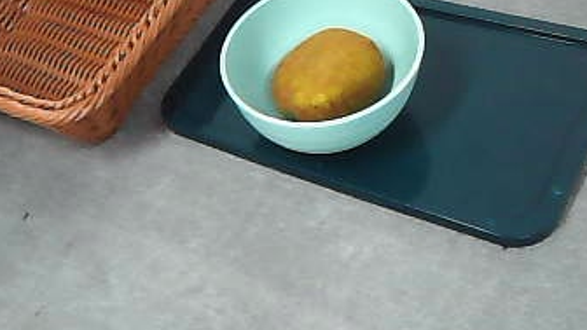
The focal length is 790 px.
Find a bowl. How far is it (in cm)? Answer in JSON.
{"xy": [369, 9], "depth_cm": 48.6}
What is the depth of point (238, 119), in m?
0.523
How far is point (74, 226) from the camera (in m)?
0.506
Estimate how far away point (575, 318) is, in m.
0.403
